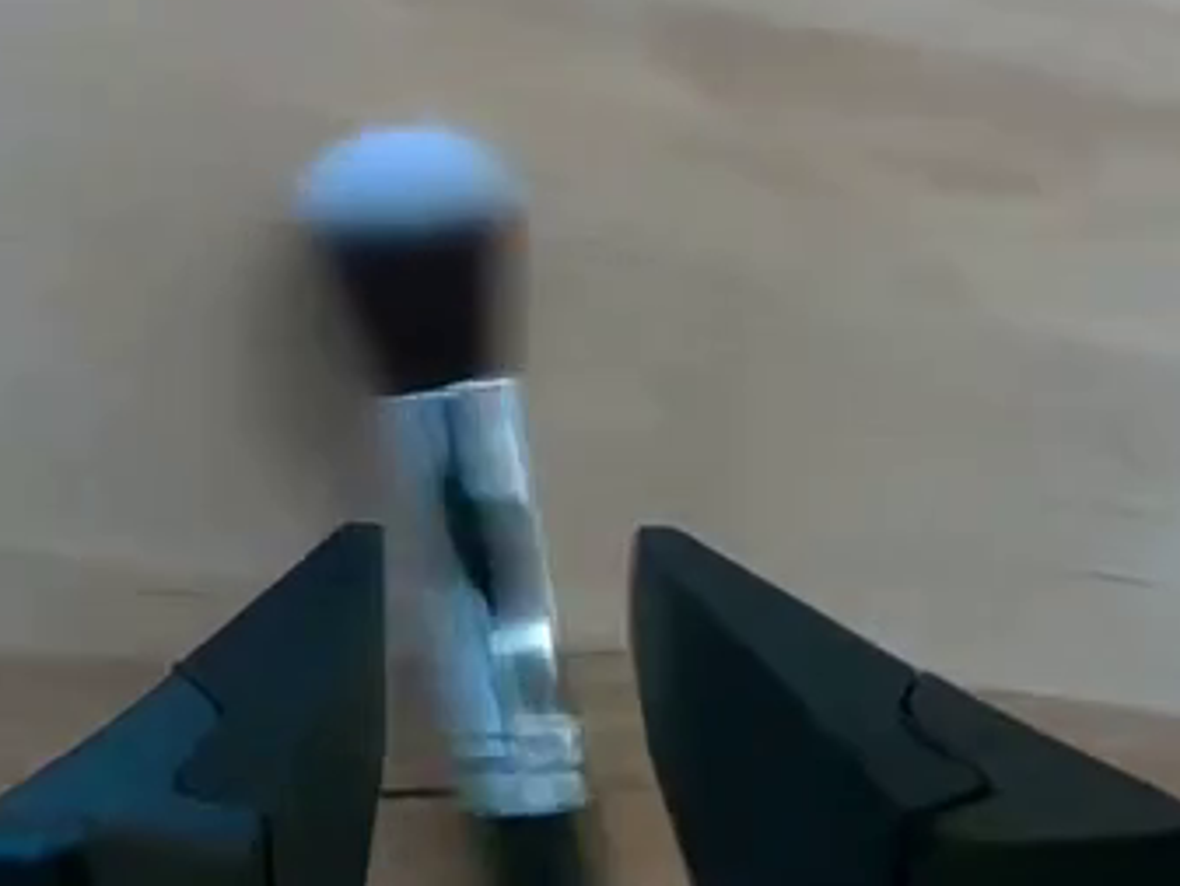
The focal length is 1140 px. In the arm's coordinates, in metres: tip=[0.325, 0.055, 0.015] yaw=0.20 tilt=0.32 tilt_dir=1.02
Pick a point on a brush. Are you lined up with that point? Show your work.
Brush: at (411, 197)
Going straight down, the gripper lands at: (512, 571)
Gap right in the picture ≈ -0.010 m
Gap up in the picture ≈ 0.038 m
Picture right, in the arm's axes = (cos(yaw), sin(yaw)) = (cos(0.20), sin(0.20)) = (0.980, 0.199)
Picture up, in the arm's axes = (-sin(yaw), cos(yaw)) = (-0.199, 0.980)
Move = gap right * picture right + gap up * picture up = -0.010 * (0.980, 0.199) + 0.038 * (-0.199, 0.980) = (-0.017, 0.035) m
New position = tip + move = (0.325, 0.055) + (-0.017, 0.035) = (0.308, 0.090) m
Length of the move = sqrt((-0.017)^2 + 0.035^2) = 0.039 m
Lined up (within 0.02 m)? 0.039 >= 0.02, so no
